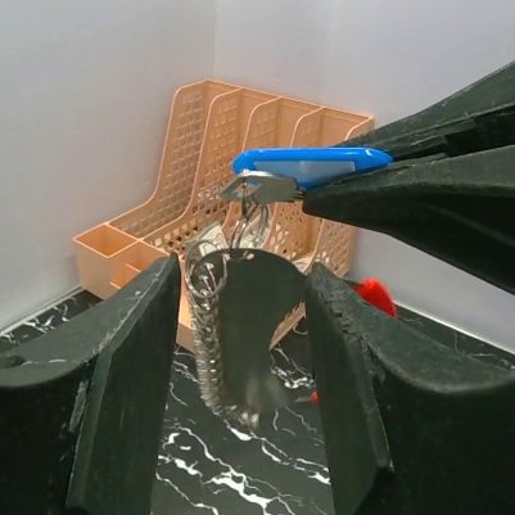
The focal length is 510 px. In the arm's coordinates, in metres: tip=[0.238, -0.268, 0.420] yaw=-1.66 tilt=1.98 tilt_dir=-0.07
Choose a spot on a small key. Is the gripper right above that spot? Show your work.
Small key: pixel (265, 188)
Where the gripper would land: (239, 279)
Offset right in the picture ≈ 0.007 m
Offset up in the picture ≈ 0.015 m
Picture right, in the arm's axes = (cos(yaw), sin(yaw)) = (cos(-1.66), sin(-1.66)) = (-0.089, -0.996)
Picture up, in the arm's axes = (-sin(yaw), cos(yaw)) = (0.996, -0.089)
Move = offset right × picture right + offset up × picture up = 0.007 × (-0.089, -0.996) + 0.015 × (0.996, -0.089) = (0.014, -0.008) m
New position = tip + move = (0.238, -0.268) + (0.014, -0.008) = (0.252, -0.276) m
Distance to move = √(0.014² + (-0.008)²) = 0.016 m
Lined up (within 0.02 m)? 0.016 < 0.02, so yes
